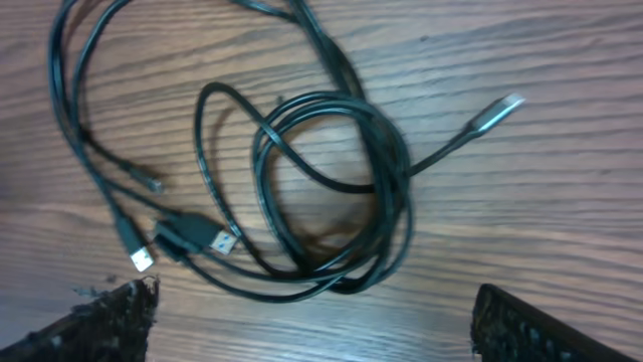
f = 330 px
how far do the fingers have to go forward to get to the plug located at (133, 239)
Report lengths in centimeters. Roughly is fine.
11
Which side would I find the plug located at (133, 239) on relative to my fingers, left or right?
left
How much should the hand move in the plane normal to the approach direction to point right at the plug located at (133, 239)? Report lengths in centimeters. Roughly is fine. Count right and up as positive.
[-13, -6]
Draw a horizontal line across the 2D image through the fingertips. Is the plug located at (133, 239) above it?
yes
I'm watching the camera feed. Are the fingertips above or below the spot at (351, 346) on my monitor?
above
